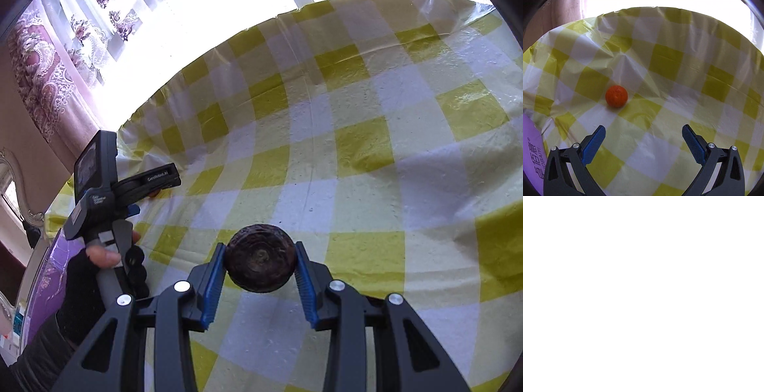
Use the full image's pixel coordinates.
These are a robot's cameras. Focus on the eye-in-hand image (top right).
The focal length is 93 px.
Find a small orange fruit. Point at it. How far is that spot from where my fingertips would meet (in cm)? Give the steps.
Where the fingertips would meet: at (643, 124), depth: about 13.1 cm
Small orange fruit: at (616, 96), depth: about 14.2 cm
Forward = object depth - fingertip depth = 14.2 - 13.1 = 1.1 cm
Right of the fingertips: about -4.3 cm
Down from the fingertips: about -4.1 cm
Distance = sqrt(forward^2 + right^2 + down^2) = sqrt(1.1^2 + (-4.3)^2 + (-4.1)^2) = 6.0 cm
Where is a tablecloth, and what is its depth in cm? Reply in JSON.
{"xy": [673, 63], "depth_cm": 15.3}
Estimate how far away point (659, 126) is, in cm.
13.9
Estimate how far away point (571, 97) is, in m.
0.147
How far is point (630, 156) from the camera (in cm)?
11.0
